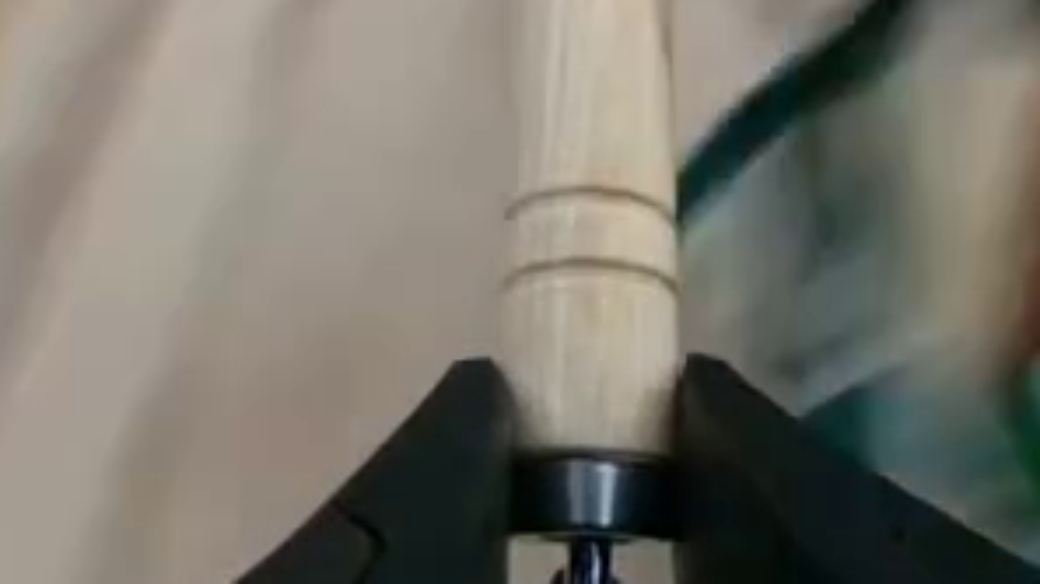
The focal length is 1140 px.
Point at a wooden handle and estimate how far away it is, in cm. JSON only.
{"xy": [590, 292], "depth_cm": 10.1}
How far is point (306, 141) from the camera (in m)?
0.35
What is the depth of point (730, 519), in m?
0.08
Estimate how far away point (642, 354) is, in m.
0.10
